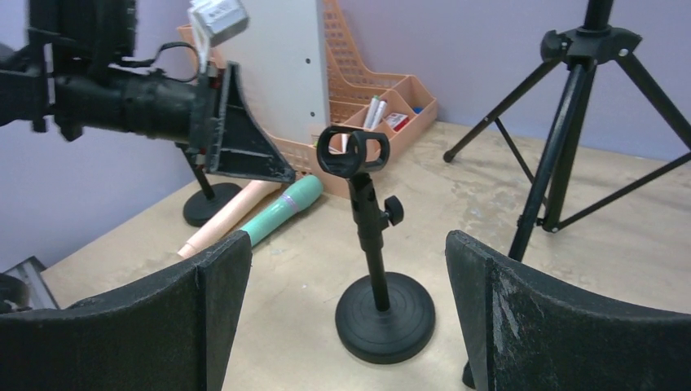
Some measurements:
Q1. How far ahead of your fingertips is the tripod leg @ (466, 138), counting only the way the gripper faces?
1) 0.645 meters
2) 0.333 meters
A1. 2)

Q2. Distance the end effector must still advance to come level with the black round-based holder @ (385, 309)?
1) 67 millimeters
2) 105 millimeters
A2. 1)

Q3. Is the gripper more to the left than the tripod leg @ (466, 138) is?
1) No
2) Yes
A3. 2)

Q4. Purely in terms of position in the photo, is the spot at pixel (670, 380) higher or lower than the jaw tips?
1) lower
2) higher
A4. 1)

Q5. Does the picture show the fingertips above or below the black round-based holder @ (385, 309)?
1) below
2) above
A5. 2)

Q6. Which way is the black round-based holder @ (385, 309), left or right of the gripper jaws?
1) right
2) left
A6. 1)

